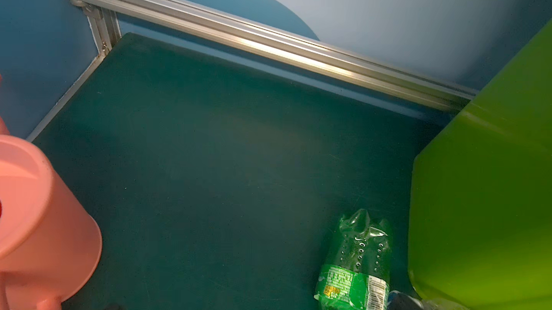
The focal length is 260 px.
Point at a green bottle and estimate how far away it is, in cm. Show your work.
Location: (351, 294)
Endpoints: (317, 286), (387, 294)
Size in pixels = √((387 − 317)² + (294 − 286)²) = 70 px
Real size ≈ 6.6 cm
Distance = focal length × real size / size in pixels = 260 × 6.6 / 70 = 24.5 cm
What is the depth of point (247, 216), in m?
0.31
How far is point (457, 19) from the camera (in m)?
0.34
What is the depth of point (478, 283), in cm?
23.4
